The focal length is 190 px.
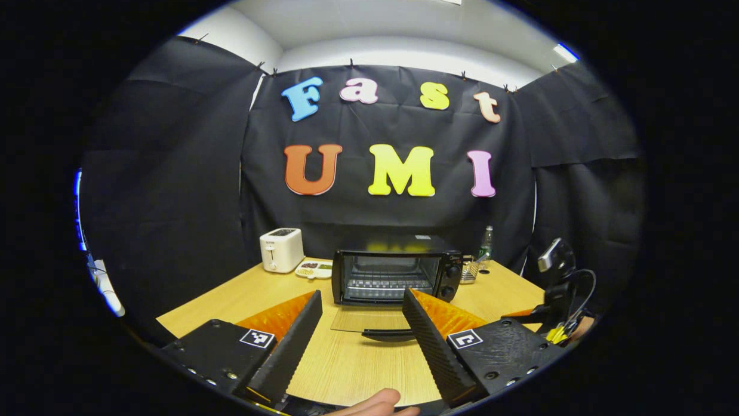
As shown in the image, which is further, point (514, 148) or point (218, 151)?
point (514, 148)

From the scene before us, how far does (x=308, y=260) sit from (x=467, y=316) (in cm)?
79.4

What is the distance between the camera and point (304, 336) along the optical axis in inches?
3.46

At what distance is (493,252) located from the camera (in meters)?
0.85

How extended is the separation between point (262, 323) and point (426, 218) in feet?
2.86

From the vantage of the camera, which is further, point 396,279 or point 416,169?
point 416,169

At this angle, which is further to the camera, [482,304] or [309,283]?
[309,283]

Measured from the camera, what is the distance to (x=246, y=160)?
0.84 m

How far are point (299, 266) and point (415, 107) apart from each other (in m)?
1.07

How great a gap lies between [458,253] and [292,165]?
0.85 metres

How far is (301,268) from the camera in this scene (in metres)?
0.65

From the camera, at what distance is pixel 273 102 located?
2.825ft

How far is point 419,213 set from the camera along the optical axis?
0.89 metres

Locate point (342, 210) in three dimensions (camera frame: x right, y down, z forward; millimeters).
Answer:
(-127, 13, 888)

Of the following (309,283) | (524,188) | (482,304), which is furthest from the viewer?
(524,188)

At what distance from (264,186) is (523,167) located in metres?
1.49

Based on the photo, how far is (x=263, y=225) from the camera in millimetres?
880

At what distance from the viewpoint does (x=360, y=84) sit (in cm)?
90.0

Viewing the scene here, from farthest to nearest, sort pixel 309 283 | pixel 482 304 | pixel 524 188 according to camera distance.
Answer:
pixel 524 188, pixel 309 283, pixel 482 304

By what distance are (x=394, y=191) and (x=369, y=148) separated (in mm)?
271

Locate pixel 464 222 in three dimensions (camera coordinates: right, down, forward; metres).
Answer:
(0.489, 0.085, 0.890)

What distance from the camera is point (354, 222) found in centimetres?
88.8

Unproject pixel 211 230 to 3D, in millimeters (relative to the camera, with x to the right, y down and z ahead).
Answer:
(-743, 117, 663)
